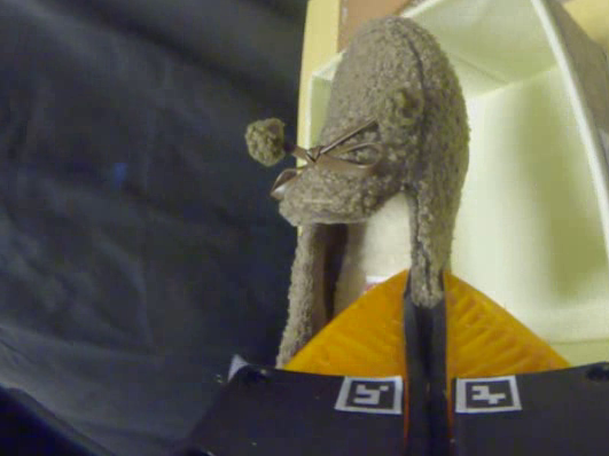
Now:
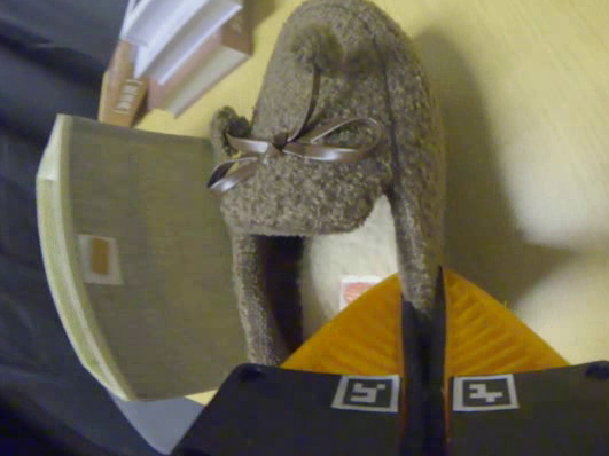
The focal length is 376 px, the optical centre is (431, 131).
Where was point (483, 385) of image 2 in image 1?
on the gripper
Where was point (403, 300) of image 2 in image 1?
on the gripper
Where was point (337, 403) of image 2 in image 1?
on the gripper
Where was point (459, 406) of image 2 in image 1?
on the gripper
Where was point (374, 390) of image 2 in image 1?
on the gripper
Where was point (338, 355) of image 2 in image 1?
on the gripper
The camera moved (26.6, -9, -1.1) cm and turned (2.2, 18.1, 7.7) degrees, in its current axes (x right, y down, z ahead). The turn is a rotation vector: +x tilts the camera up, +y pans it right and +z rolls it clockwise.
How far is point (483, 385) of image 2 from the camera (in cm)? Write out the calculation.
In image 1: it moves with the camera, so can't triangulate
Depth: about 6.6 cm
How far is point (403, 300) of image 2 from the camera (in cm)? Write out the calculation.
In image 1: it moves with the camera, so can't triangulate
Depth: about 12.1 cm
